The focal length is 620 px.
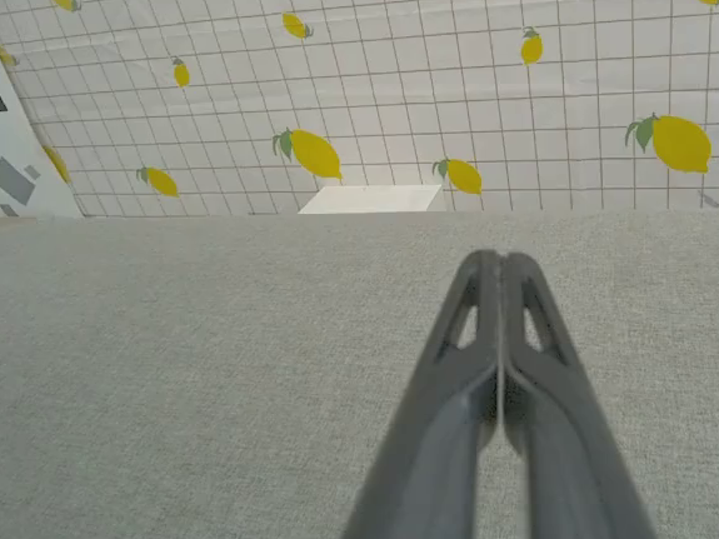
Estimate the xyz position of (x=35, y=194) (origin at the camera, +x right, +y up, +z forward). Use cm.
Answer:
(-64.8, 15.8, 138.2)

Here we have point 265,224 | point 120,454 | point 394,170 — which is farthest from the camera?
point 394,170

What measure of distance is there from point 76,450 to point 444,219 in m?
0.25

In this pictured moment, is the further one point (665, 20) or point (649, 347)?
point (665, 20)

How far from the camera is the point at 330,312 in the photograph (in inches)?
14.29

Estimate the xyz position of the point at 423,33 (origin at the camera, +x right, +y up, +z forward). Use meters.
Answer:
(0.090, 0.338, 0.860)

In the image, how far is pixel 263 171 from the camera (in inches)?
44.11

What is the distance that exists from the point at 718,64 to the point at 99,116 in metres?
1.04

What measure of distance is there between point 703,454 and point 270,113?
0.92m

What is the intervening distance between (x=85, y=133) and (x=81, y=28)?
208mm

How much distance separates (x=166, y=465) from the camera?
0.968 ft

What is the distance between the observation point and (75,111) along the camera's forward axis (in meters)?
1.21

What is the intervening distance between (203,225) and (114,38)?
0.70m

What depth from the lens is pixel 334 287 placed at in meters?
0.39

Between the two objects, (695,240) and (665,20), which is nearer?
(695,240)

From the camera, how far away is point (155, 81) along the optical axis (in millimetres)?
1096

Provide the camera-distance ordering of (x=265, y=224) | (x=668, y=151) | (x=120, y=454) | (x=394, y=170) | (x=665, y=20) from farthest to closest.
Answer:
(x=394, y=170)
(x=668, y=151)
(x=665, y=20)
(x=265, y=224)
(x=120, y=454)

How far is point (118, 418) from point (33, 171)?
3.840 ft

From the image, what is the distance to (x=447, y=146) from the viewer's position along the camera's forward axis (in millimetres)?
947

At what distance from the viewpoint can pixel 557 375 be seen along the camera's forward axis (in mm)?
78

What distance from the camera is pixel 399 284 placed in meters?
0.37

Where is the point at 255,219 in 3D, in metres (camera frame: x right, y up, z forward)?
(-0.080, 0.041, 0.514)

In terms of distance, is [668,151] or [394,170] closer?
[668,151]
